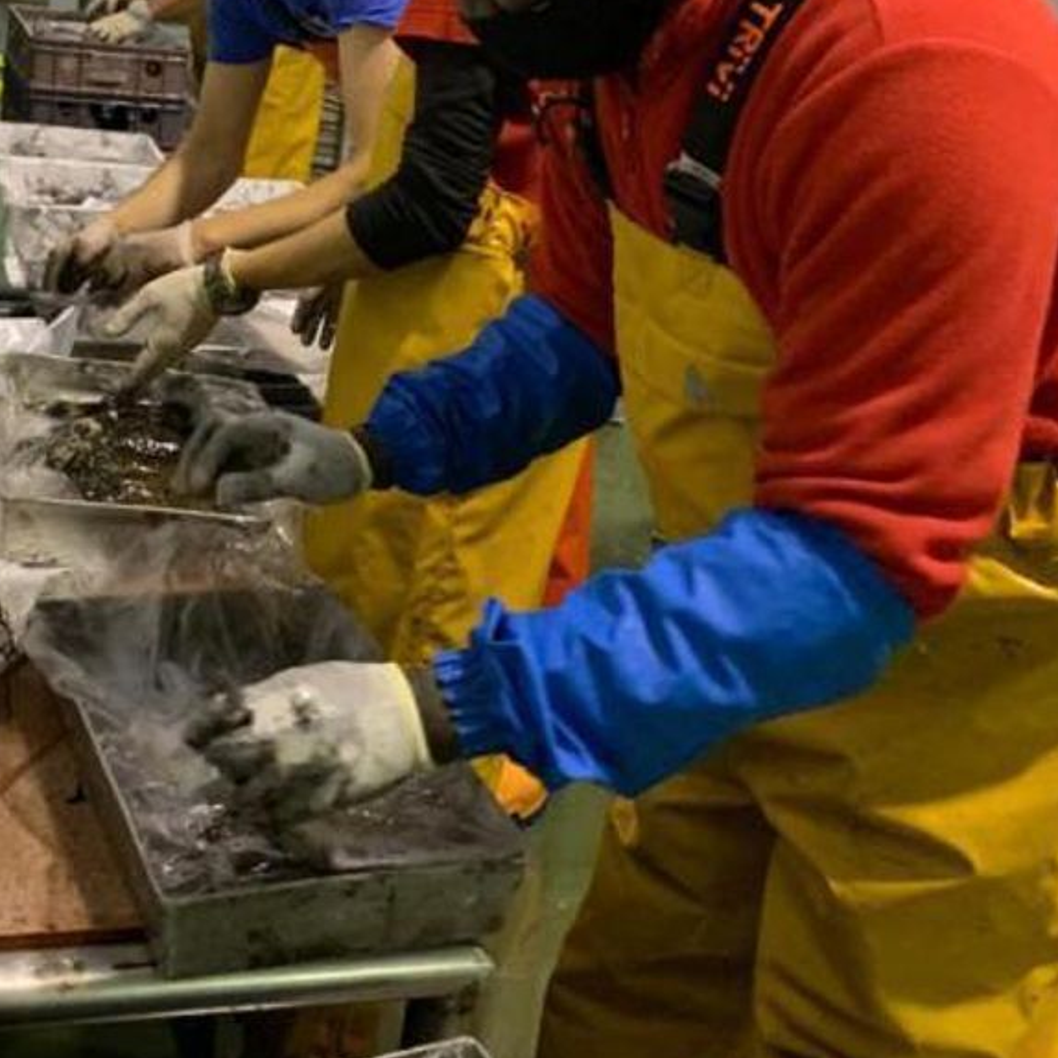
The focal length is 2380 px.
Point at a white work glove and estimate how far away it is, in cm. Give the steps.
Pixel: (316, 736)
Edge pixels: (192, 745), (421, 721)
Size in pixels = √((421 − 192)² + (745 − 721)²) = 230 px
Actual size ≈ 17.2 cm
Depth = focal length × actual size / size in pixels = 2380 × 17.2 / 230 = 178.0 cm
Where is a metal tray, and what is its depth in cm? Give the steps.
Pixel: (325, 861)
Edge pixels: (45, 603), (454, 942)
Size in pixels = √((454 − 45)² + (942 − 603)²) = 531 px
Actual size ≈ 41.3 cm
Depth = focal length × actual size / size in pixels = 2380 × 41.3 / 531 = 185.1 cm
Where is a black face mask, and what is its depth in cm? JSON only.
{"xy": [590, 11], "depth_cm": 187.5}
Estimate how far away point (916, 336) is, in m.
1.682
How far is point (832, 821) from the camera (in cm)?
198.6
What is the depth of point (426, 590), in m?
2.921
